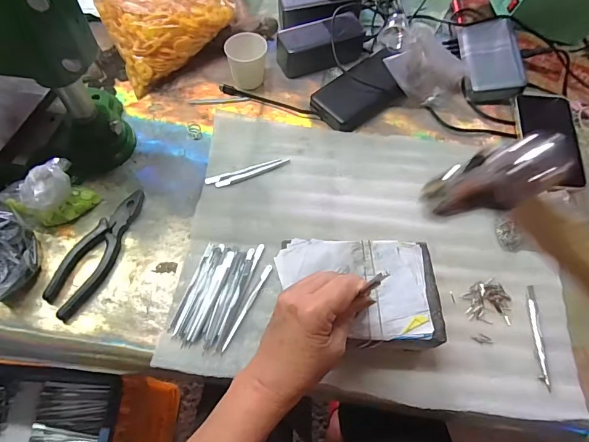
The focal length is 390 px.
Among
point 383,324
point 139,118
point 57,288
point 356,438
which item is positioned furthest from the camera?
point 139,118

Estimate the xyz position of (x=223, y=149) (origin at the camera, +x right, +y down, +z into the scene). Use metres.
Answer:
(-0.098, -0.099, 0.531)

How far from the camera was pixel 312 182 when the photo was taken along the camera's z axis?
1.693ft

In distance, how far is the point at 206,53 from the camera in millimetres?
614

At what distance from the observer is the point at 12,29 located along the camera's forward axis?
346 mm

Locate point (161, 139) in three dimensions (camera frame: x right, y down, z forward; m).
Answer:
(-0.189, -0.115, 0.540)

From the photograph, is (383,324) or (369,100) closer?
(383,324)

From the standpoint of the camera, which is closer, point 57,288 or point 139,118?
point 57,288

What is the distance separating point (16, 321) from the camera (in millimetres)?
421

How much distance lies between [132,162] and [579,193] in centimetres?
59.0

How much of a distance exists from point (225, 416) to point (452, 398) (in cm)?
23.8

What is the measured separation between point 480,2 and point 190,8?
0.49m

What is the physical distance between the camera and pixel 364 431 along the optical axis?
500mm

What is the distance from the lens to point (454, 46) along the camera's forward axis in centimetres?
62.2

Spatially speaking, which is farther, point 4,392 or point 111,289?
point 4,392

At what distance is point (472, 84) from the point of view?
1.937 ft

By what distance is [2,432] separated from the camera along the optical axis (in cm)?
60.1

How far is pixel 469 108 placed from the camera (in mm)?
591

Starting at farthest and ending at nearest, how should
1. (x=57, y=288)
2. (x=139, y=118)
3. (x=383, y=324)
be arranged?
(x=139, y=118), (x=57, y=288), (x=383, y=324)

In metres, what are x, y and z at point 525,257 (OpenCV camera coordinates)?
(0.267, 0.041, 0.482)

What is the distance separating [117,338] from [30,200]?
18.5cm

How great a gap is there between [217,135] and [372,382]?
0.36 meters

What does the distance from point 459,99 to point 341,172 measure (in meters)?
0.23
